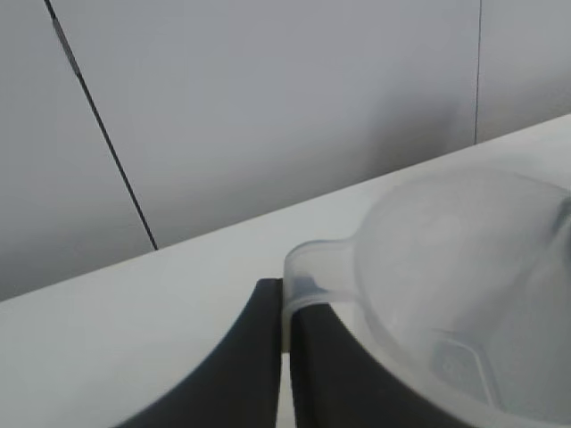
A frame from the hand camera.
So how far away from us is pixel (2, 179) in this picture? (in meters) Digits only. 0.396
please estimate depth for pixel (409, 39)
(in meters) Digits only. 0.475
distance from camera to pixel (345, 33)? (in meters) Digits only. 0.445
How far is pixel (503, 107) from me, looking through this camera? (in meters) Digits only. 0.575
How far off is pixel (50, 313) from whoever took this picture? (in meters) Digits only. 0.369
What's the range from the camera to pixel (341, 179)? (in meters) Digits only. 0.536
What depth would a depth sensor at the camera report for pixel (511, 53)? (in meters) Digits only. 0.536
If you measured straight from pixel (2, 179) to pixel (511, 53) with a ruler, what would you get? (in meters) Digits only. 0.542
